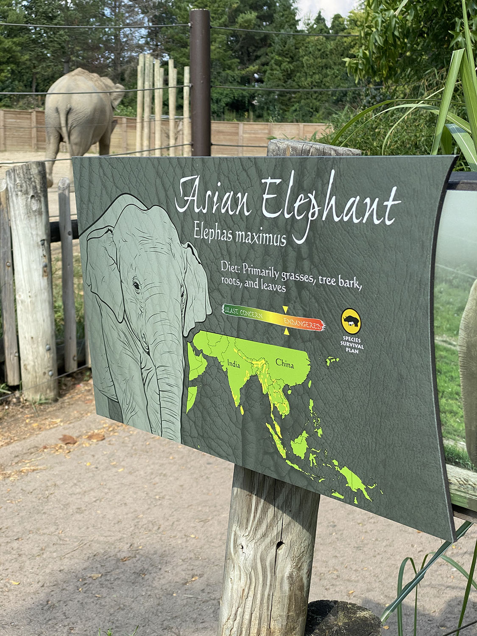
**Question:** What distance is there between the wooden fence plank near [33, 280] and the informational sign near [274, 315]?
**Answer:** The wooden fence plank near [33, 280] and the informational sign near [274, 315] are 2.15 m apart.

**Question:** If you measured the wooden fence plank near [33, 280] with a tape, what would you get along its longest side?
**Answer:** Lengthwise, the wooden fence plank near [33, 280] comes in at around 0.91 m.

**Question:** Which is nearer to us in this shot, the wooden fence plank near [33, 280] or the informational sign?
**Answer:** The wooden fence plank near [33, 280] and the informational sign differ in depth, and the closer of them is the informational sign.

